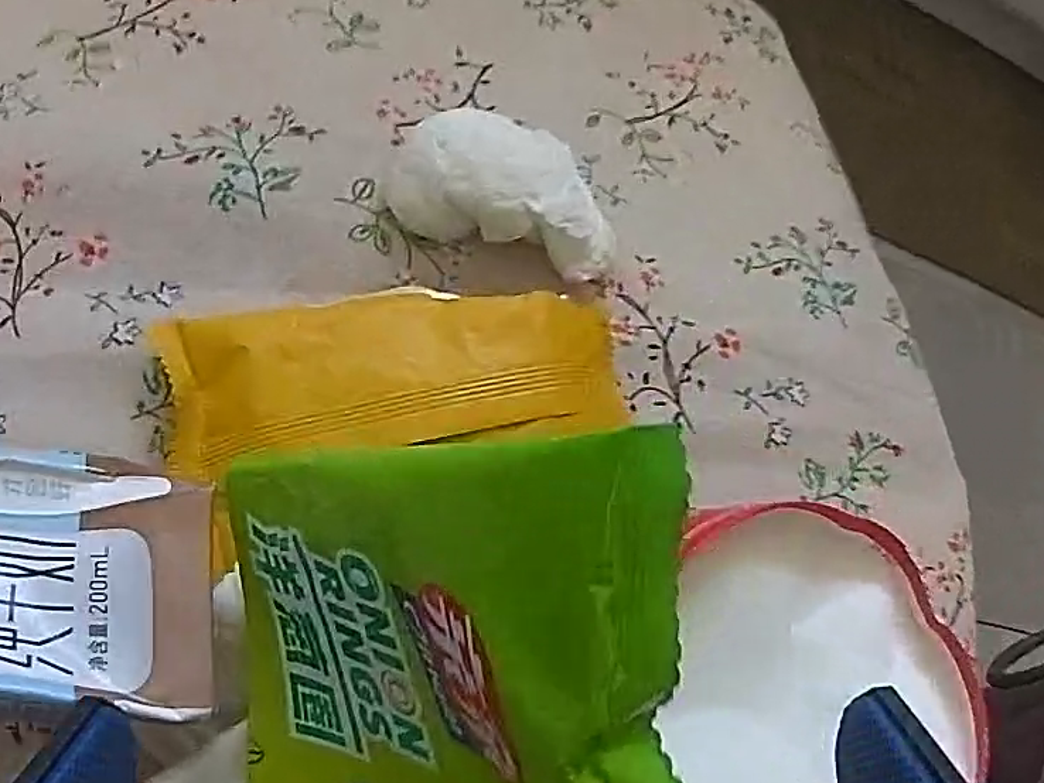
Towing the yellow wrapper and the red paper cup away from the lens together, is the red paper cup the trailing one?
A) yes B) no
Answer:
A
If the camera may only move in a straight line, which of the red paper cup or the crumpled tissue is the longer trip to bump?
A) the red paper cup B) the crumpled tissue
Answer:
B
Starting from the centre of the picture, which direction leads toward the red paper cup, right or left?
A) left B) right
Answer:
B
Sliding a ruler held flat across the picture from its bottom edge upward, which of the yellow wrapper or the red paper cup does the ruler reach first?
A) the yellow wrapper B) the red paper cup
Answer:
B
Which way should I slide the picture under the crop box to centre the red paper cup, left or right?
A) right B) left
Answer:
B
